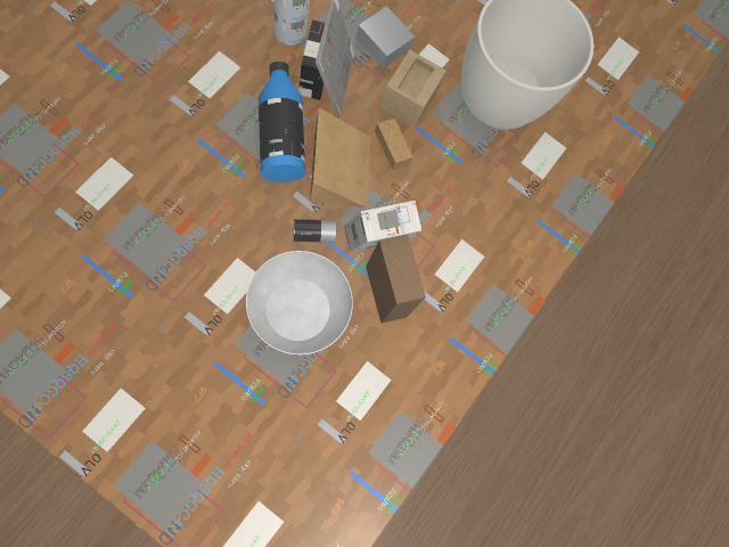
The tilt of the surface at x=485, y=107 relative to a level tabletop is 81°.
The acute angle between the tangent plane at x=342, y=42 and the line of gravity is 19°.
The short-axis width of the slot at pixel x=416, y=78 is 0.033 m.
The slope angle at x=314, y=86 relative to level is 90°.
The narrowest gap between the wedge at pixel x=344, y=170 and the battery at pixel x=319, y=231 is 0.032 m.
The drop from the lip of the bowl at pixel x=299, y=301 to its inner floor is 0.049 m.
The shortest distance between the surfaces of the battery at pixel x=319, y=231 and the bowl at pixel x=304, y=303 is 0.034 m.
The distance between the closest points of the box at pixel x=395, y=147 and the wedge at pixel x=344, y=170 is 0.010 m.
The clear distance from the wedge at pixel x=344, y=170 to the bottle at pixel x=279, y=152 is 0.011 m.
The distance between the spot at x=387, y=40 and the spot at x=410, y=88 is 0.100 m.
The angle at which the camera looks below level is 73°.
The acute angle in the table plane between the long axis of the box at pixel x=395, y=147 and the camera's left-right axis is 67°.
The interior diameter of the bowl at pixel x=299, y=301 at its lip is 0.145 m.
